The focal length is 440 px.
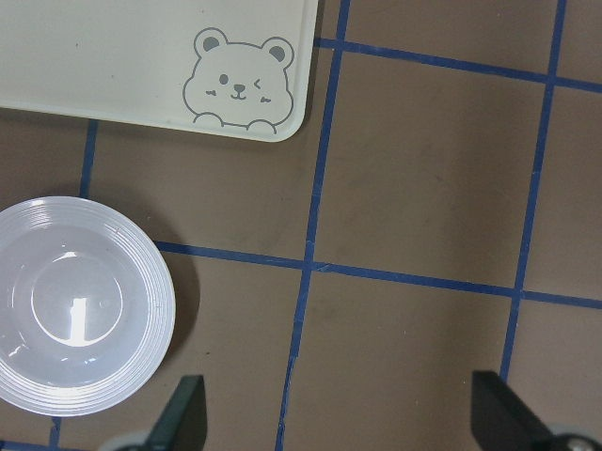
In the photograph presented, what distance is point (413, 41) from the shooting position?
18.53 inches

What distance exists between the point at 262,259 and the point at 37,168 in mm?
257

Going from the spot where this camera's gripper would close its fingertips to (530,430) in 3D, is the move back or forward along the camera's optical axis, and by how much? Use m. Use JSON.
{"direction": "back", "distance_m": 0.049}

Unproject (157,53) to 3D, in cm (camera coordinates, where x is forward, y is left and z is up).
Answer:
(45.6, 15.2, 18.0)

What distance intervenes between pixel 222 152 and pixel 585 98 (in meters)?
0.404

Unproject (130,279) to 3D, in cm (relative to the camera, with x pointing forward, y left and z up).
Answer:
(45.7, 18.0, -5.6)

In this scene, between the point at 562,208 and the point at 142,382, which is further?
the point at 562,208

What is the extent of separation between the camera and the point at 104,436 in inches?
18.88

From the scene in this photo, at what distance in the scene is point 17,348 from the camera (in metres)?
0.454

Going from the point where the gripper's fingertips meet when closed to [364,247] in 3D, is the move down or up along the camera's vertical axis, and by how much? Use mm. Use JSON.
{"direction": "up", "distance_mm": 33}

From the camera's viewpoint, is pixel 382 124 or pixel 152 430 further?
pixel 382 124

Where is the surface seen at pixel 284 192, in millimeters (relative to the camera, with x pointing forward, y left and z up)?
(473, 20, 36)

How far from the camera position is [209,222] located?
1.546 feet

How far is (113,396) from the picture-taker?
17.81 inches

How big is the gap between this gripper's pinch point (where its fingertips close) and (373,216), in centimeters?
33.2

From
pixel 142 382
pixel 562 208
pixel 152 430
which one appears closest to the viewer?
pixel 152 430

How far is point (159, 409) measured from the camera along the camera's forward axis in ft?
1.577

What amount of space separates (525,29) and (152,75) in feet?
1.325

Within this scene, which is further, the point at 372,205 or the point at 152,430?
the point at 372,205

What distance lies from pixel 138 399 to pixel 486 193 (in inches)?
17.52

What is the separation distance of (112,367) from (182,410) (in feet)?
1.271

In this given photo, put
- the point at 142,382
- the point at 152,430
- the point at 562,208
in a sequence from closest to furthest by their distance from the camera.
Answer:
the point at 152,430 → the point at 142,382 → the point at 562,208

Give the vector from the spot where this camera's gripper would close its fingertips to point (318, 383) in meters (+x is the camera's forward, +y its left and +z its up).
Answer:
(0.326, -0.005, -0.118)

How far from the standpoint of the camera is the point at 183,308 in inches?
18.72

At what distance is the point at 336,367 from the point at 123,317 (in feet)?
0.777

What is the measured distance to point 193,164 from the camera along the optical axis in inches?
18.38

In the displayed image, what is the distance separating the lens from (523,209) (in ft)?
1.592
